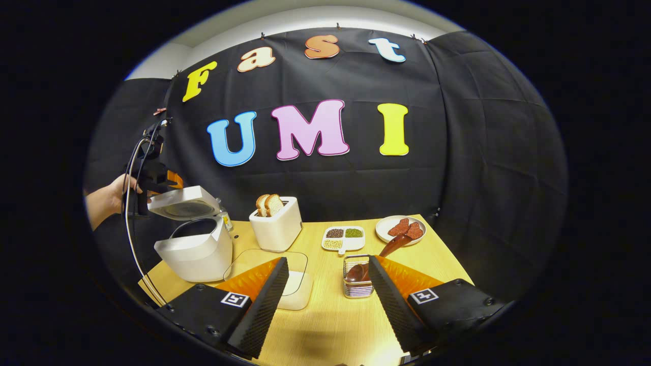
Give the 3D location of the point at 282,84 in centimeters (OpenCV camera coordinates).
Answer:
(-22.5, -60.2, 66.6)

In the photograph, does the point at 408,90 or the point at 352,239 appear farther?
the point at 408,90

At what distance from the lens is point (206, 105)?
645mm

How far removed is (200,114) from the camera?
653 mm

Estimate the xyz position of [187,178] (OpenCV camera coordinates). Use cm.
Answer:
(-86.4, -6.4, 74.3)

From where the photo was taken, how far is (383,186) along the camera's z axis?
0.828 metres

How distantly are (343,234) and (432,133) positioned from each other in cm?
78.0

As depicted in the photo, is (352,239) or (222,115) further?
(222,115)

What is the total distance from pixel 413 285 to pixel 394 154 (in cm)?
80.5

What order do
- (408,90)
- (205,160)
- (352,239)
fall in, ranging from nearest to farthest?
(352,239)
(408,90)
(205,160)

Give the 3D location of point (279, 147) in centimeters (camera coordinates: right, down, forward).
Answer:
(-23.1, -22.3, 76.8)

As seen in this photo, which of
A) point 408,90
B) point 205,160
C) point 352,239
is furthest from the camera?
point 205,160

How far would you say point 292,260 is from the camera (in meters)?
0.497

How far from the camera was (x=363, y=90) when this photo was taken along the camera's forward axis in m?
0.682

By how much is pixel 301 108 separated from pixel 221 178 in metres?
0.621

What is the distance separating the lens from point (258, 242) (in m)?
0.554

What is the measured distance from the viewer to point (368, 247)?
533 millimetres

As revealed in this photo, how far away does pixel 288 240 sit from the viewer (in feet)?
1.871

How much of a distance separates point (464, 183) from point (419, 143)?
14.63 inches

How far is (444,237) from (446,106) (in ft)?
3.082

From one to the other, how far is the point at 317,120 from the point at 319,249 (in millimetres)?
646

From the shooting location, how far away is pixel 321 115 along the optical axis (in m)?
0.722

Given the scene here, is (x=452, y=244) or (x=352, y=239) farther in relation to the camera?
(x=452, y=244)
